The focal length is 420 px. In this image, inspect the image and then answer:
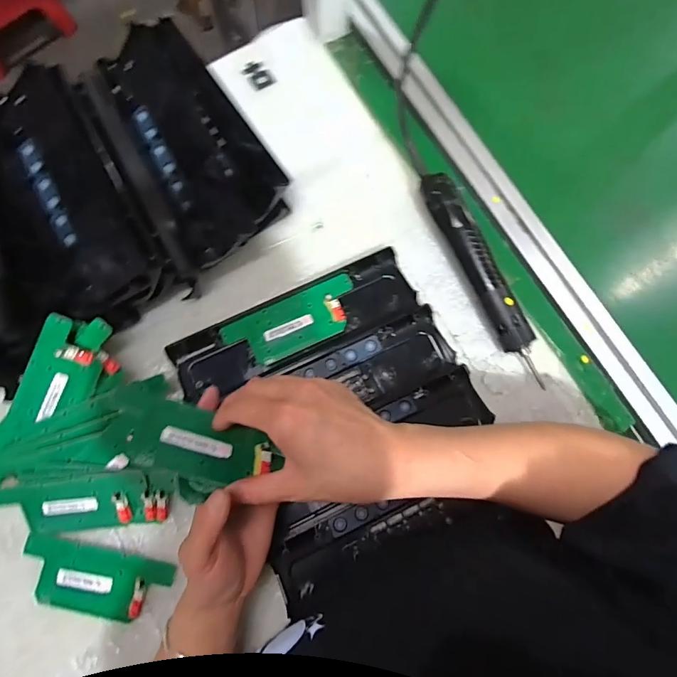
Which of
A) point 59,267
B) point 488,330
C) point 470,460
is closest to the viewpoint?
point 470,460

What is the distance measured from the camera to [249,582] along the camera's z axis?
31.6cm

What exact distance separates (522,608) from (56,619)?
1.327 ft

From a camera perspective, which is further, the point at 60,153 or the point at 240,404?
the point at 60,153

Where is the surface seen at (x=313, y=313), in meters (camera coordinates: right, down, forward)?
(-0.025, -0.026, 0.429)

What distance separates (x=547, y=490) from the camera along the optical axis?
288 mm

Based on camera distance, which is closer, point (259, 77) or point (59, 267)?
point (59, 267)

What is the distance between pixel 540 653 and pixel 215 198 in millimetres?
506

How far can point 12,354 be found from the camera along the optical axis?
35.1 cm

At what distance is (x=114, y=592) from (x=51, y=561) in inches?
2.54

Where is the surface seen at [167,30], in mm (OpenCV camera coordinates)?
(-177, -318, 438)

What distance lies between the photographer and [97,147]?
1.303ft

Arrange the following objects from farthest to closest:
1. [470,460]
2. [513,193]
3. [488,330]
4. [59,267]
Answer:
[513,193] > [488,330] > [59,267] > [470,460]

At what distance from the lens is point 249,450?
31.6 centimetres

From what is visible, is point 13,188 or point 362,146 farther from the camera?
point 362,146

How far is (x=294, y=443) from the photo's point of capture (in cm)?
25.7

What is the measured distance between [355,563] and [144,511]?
0.194 meters

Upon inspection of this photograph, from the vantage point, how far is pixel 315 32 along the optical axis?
0.515 metres

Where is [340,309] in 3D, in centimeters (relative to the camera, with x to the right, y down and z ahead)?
(0.3, -2.9, 42.7)

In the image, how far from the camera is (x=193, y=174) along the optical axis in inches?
17.05

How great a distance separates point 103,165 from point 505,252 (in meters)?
0.411

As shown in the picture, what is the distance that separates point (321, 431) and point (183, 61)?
413mm

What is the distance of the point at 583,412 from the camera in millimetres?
418
